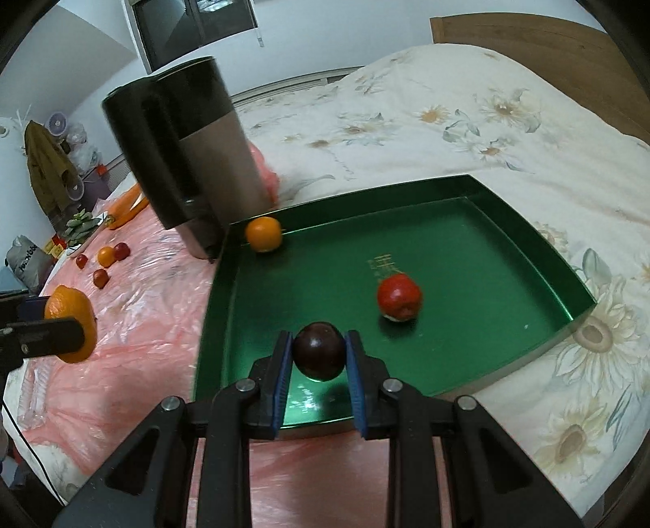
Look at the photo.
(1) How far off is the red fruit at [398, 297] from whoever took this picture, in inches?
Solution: 6.2 in
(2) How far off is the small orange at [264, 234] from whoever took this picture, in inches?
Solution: 9.6 in
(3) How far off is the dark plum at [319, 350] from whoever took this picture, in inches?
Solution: 4.3 in
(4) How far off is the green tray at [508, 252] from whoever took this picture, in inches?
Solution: 7.7 in
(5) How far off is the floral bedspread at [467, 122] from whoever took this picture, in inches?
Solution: 15.4 in
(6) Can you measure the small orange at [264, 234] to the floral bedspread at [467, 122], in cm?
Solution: 49.1 cm
